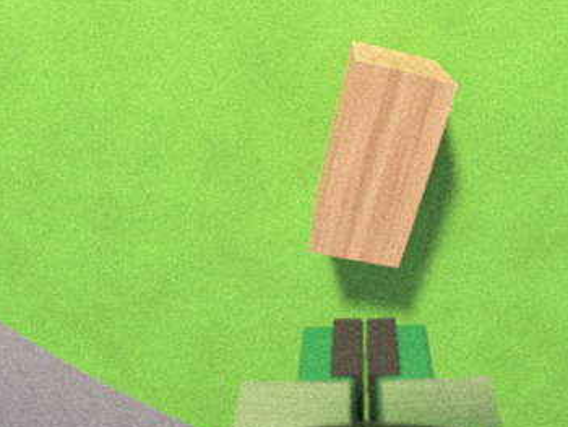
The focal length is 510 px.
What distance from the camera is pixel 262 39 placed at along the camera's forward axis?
0.257 meters

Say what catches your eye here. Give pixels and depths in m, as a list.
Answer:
- block (378,153): 0.226 m

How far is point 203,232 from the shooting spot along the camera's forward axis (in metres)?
0.317

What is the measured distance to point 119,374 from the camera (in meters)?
0.390

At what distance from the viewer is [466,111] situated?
264mm

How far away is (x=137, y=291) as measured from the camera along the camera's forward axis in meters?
0.345

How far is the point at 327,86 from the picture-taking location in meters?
0.266

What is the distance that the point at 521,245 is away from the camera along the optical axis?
0.302 meters

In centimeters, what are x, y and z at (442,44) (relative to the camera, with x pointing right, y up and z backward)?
(8.2, 9.0, -24.8)

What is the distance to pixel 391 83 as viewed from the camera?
0.210 m
